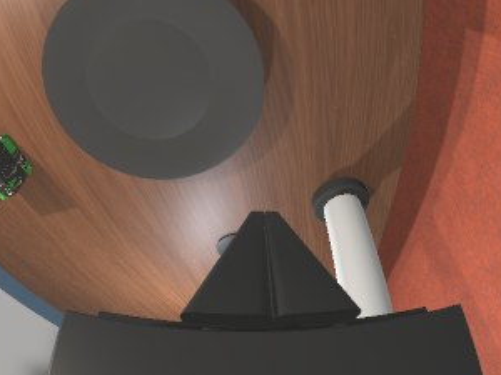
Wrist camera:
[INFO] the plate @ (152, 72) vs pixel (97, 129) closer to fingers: the plate @ (152, 72)
